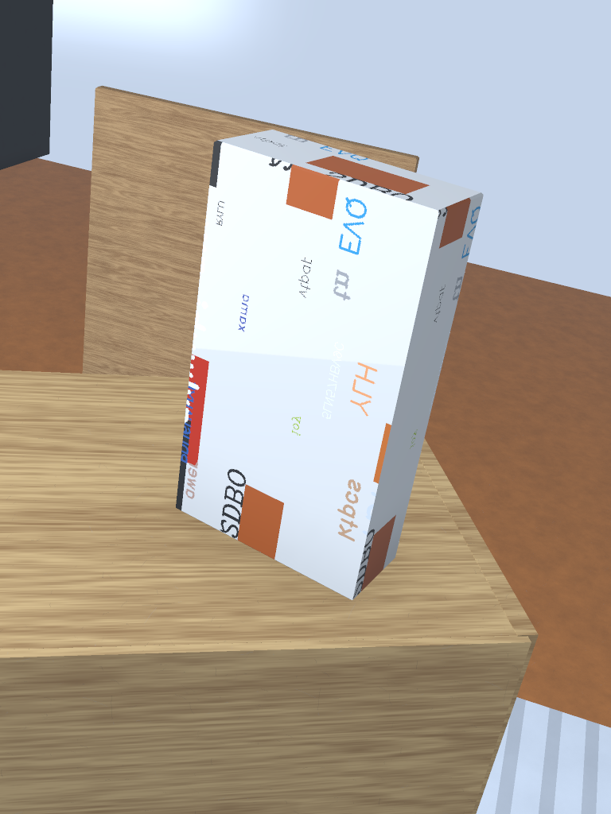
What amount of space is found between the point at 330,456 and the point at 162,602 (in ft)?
0.278

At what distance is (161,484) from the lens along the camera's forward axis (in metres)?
0.435

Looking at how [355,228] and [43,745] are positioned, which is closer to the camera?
[355,228]

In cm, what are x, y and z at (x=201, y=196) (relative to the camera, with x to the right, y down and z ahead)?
(-26.4, -53.4, 244.5)

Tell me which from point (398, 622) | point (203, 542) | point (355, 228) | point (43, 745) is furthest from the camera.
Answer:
point (203, 542)

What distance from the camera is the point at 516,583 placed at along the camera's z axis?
2.612 metres

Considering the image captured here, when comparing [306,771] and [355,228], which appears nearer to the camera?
[355,228]

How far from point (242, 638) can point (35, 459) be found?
0.143 meters

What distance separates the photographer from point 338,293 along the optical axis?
338 millimetres

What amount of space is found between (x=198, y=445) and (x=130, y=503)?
0.148 feet

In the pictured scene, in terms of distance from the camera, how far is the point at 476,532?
1.437 ft

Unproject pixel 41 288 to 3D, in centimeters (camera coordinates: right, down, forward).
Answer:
(-105.2, -47.1, 384.3)

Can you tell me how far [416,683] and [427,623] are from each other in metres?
0.023

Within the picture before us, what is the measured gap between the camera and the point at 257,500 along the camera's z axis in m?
0.392

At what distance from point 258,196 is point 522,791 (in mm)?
874

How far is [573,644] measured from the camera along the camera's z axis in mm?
2423

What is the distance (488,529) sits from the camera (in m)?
2.818

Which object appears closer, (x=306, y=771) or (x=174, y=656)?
(x=174, y=656)

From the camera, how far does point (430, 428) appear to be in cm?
331.1

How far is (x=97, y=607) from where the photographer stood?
1.175ft

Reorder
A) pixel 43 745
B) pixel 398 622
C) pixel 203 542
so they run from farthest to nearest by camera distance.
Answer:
pixel 203 542, pixel 398 622, pixel 43 745

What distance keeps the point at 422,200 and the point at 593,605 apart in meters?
2.451

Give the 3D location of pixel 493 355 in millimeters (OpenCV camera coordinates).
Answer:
(769, -210, 3938)
